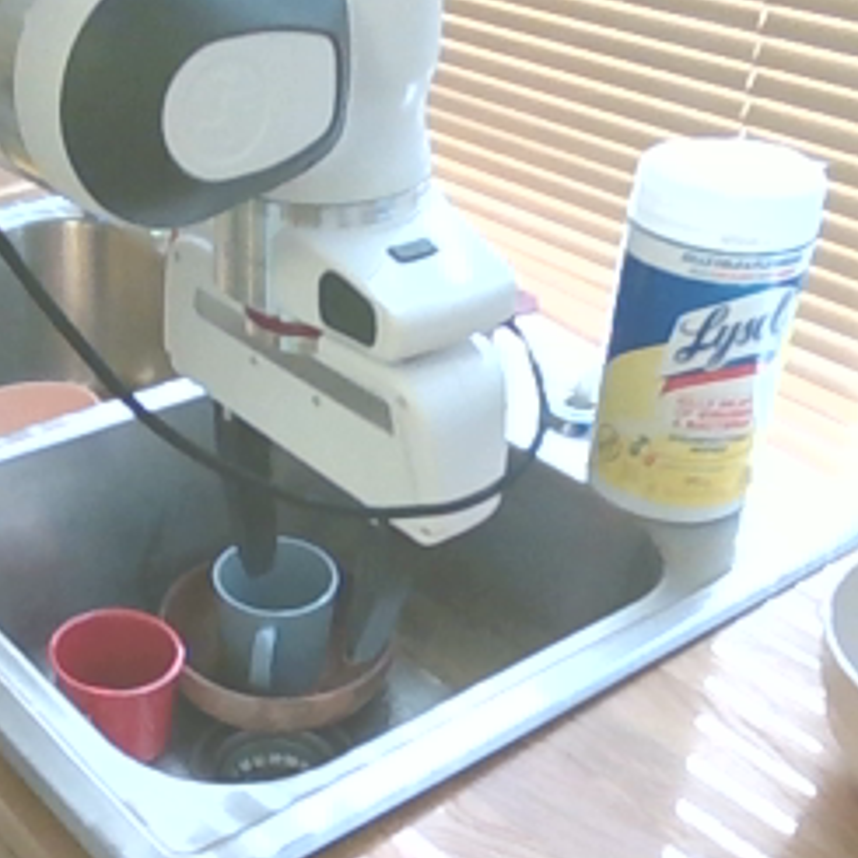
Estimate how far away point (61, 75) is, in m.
0.421
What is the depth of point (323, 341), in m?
0.536
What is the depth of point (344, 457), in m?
0.571
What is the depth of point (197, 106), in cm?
42.7
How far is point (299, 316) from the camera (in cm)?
53.0
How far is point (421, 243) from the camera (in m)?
0.521
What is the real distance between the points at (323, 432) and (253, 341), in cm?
5.7
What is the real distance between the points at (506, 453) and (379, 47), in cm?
15.7
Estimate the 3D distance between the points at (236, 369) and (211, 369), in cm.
2.2
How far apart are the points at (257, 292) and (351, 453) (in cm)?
7.6
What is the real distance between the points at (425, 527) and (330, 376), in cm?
7.5
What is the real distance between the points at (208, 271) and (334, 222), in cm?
10.9
